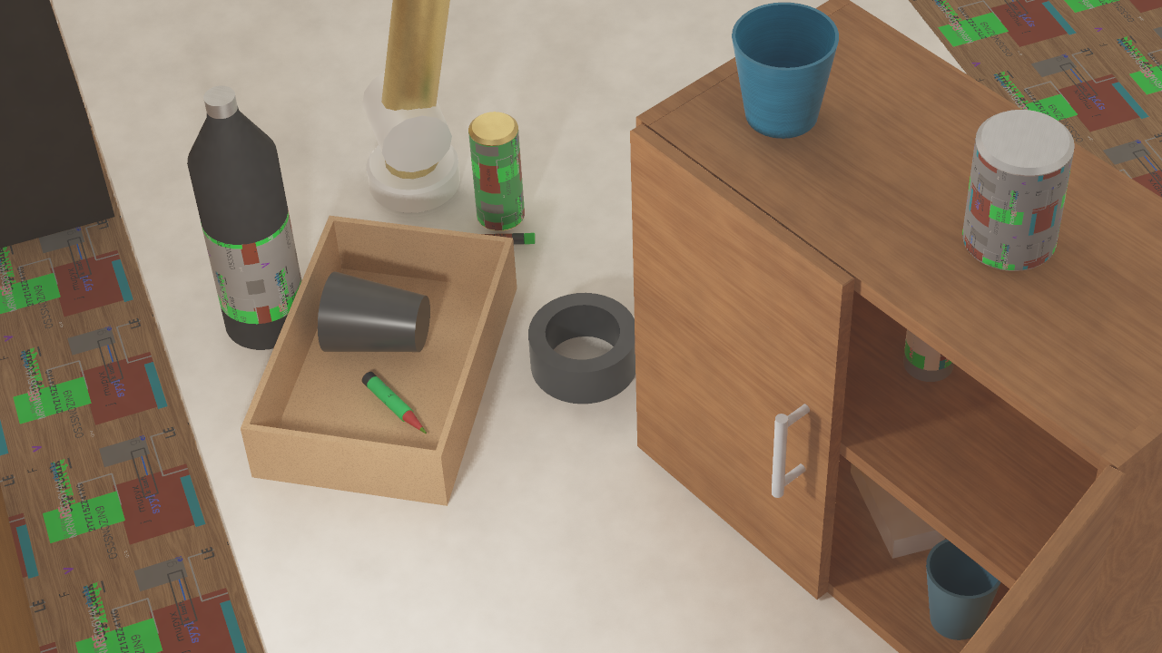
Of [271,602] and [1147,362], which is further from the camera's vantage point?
[271,602]

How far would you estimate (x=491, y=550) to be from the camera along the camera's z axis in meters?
2.002

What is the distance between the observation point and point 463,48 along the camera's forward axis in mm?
2516

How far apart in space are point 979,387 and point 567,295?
49.8 cm

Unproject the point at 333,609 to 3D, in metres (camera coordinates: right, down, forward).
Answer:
(-0.232, 0.266, 1.961)

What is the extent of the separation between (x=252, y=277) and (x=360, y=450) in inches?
9.17

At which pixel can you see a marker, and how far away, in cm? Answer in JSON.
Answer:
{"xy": [391, 400], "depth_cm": 211.3}

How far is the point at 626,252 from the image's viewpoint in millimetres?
2270

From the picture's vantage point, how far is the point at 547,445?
2.088 m

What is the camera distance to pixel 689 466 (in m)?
2.012

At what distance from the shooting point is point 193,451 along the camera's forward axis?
3271 mm

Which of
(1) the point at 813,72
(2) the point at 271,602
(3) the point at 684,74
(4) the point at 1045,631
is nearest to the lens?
(4) the point at 1045,631

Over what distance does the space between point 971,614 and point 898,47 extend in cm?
50.5

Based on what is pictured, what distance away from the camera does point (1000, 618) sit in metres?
1.422

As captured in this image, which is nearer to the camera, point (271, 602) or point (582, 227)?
point (271, 602)

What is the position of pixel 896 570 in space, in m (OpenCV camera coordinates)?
(0.294, 0.228, 1.950)

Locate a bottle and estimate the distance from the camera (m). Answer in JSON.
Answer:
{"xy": [244, 221], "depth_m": 2.056}

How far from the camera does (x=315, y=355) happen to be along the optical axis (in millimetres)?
2178

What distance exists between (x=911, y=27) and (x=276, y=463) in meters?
0.971
